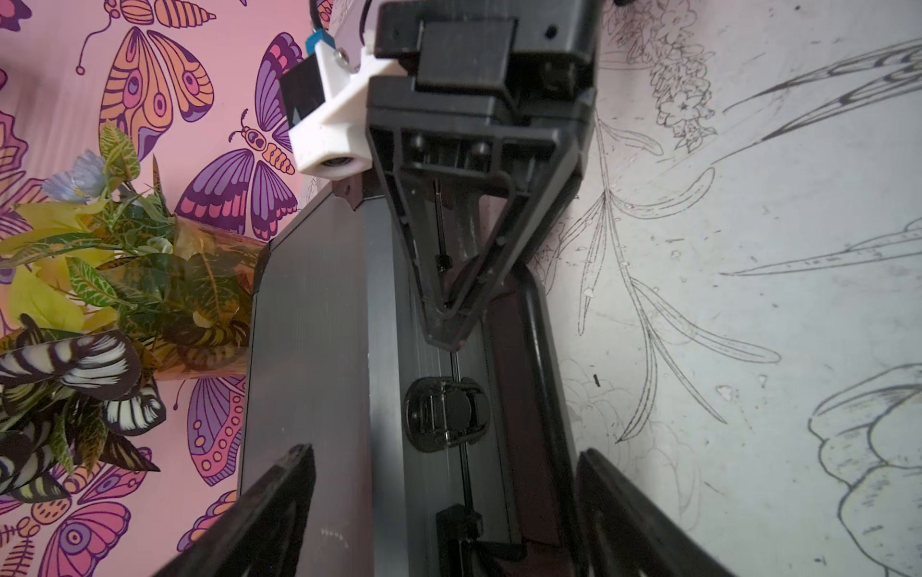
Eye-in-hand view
forward distance from the jaw tips along the gripper's pointing direction to the black latch at column 446, row 407 (inches)	2.1
